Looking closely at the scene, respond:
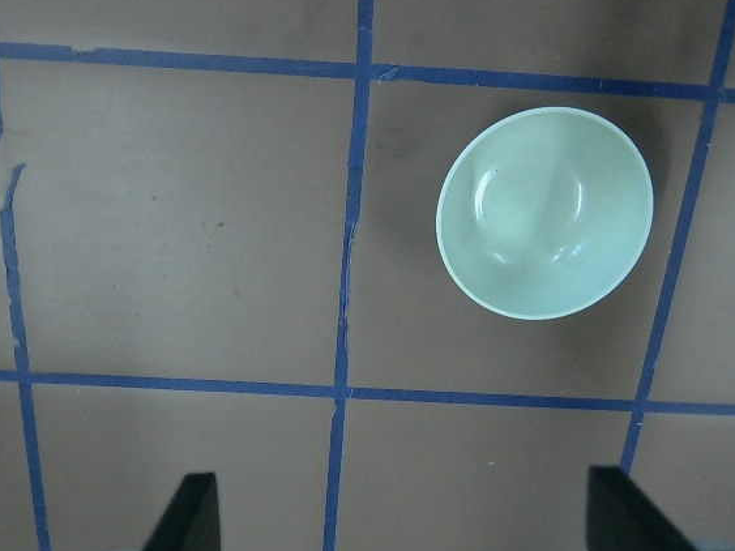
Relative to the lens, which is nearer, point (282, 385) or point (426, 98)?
point (426, 98)

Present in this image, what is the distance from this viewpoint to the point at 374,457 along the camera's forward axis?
0.500 metres

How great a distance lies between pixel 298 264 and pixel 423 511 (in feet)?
0.792

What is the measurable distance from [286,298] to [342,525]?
211 mm

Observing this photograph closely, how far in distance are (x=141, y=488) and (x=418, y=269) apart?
0.968 ft

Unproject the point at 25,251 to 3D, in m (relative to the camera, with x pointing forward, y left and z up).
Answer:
(0.435, 0.249, 0.018)

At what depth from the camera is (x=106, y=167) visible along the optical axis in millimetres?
417

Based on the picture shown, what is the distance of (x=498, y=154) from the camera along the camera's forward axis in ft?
1.360

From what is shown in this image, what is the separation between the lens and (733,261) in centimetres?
45.3

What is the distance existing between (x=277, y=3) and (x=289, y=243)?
0.161 metres

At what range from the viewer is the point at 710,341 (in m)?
0.474

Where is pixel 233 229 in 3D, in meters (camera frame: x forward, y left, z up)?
(0.434, 0.097, 0.033)

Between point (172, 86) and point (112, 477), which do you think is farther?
point (112, 477)

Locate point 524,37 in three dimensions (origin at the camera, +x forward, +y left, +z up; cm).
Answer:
(39.8, -10.3, 15.6)

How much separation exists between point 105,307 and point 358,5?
282 mm

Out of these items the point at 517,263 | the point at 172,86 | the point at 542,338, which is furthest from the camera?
the point at 542,338

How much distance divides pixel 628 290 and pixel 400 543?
0.285 metres

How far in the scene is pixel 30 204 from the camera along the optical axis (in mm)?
424

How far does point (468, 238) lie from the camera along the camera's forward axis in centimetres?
42.3

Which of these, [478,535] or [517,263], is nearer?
[517,263]

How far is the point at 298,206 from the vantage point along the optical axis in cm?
43.0

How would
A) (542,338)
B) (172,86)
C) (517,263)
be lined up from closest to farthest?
(172,86) → (517,263) → (542,338)

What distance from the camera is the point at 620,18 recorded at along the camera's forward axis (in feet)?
1.298
